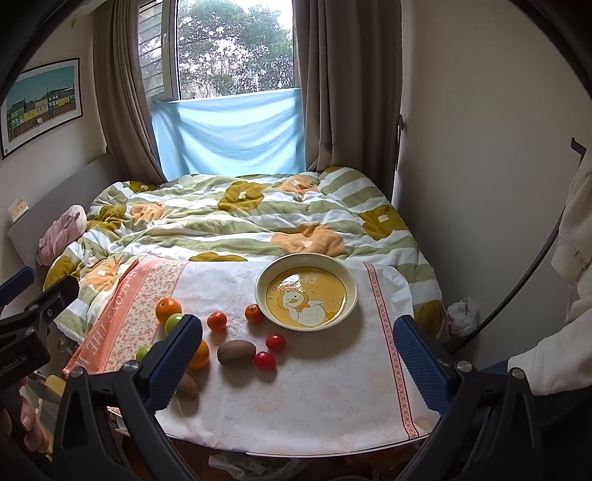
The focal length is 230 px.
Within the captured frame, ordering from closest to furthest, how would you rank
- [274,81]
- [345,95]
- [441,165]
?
[441,165] → [345,95] → [274,81]

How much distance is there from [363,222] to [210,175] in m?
0.951

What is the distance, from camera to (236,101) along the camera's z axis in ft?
4.202

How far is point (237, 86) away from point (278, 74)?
11.52 inches

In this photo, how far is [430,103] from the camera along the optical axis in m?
0.820

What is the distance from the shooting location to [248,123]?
138.8 centimetres

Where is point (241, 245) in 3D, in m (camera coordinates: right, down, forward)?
(-0.214, -0.027, 0.860)

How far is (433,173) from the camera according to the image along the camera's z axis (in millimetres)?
944

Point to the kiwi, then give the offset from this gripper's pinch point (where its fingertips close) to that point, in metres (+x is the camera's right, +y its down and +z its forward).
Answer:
(237, 352), offset (-0.095, 0.121, 0.197)

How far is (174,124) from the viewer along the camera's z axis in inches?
51.98

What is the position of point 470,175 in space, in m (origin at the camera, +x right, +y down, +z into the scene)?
(0.693, -0.311, 0.671)

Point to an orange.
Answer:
[200, 357]

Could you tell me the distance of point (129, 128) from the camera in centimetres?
109.7

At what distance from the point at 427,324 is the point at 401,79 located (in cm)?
134.9

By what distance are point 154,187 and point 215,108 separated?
28.71 inches

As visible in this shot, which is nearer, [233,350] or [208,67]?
[233,350]

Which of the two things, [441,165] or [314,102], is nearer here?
[441,165]

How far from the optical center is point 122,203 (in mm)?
1100

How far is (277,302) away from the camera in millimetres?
441
